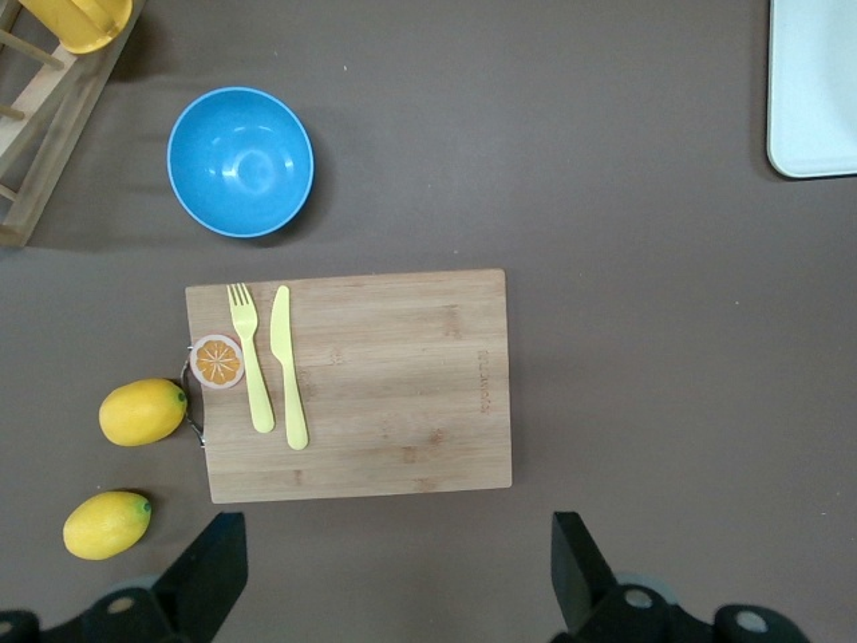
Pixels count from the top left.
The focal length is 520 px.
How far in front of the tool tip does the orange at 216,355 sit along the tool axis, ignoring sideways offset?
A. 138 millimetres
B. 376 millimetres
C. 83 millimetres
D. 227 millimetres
B

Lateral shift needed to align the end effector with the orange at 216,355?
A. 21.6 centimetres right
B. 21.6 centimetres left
B

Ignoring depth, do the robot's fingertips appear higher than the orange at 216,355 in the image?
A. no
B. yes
A

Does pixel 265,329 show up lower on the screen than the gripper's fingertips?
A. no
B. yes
A

